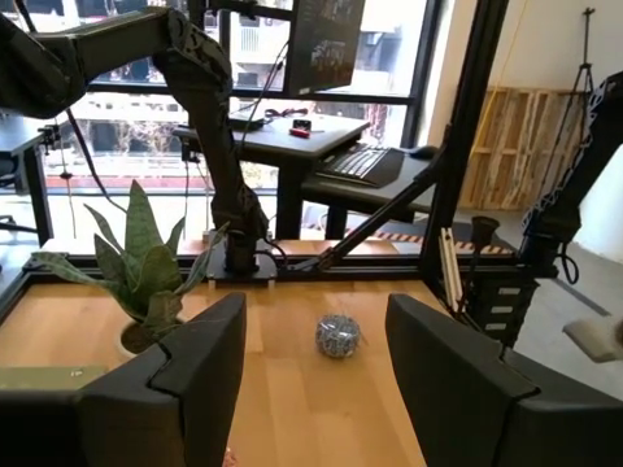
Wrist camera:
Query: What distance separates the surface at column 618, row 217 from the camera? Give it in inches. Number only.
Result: 125.5
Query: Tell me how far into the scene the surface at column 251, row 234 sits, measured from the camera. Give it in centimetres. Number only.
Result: 72.8
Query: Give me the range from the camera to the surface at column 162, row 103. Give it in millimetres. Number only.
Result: 3133
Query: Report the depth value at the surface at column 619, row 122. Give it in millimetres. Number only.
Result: 672
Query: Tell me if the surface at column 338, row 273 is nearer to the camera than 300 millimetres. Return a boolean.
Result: false
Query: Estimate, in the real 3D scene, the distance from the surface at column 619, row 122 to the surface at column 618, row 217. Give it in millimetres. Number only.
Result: 3054
